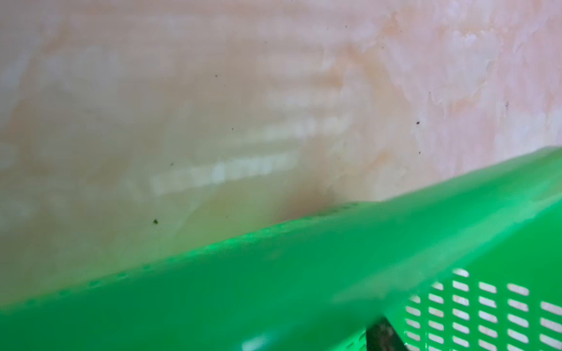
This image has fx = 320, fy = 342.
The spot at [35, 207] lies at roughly 10.2 cm from the camera.
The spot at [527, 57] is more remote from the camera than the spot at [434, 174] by 6.6 cm.
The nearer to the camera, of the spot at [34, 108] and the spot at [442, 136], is the spot at [34, 108].
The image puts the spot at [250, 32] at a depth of 13.3 cm.
